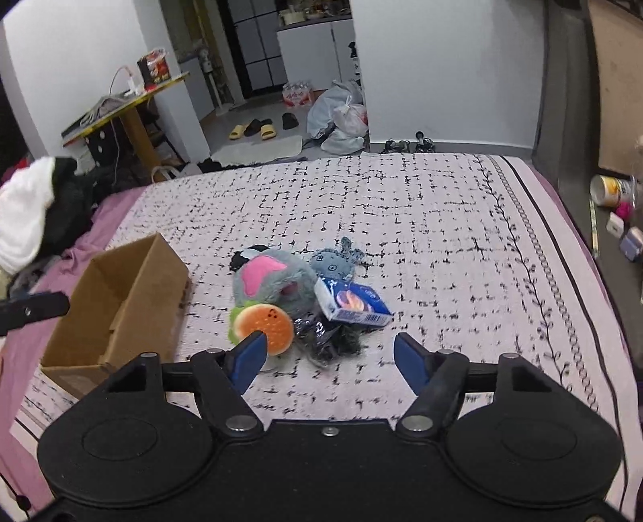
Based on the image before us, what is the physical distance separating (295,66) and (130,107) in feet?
6.663

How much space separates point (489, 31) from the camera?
0.893 m

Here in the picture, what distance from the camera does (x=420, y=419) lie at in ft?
0.187

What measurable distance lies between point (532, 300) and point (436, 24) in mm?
1304

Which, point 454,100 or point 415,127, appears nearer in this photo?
point 454,100

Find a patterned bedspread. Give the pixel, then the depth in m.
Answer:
(442, 224), 0.407 m

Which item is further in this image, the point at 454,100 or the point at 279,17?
the point at 279,17

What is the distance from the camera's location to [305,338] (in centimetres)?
28.8

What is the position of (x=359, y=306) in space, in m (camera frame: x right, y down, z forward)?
(0.029, 0.040, 0.289)

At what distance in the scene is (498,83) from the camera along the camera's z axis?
107.2 centimetres

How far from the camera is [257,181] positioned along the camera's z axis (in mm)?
586

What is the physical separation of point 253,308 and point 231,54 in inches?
132.90

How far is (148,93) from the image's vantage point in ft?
2.250

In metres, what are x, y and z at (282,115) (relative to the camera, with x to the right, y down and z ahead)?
(-0.388, -1.221, 2.218)

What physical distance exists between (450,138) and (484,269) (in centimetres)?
129.2

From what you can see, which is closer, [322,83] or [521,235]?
[521,235]

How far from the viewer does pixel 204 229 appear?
0.509 metres

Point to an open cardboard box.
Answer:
[121, 296]

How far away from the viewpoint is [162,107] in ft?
4.563
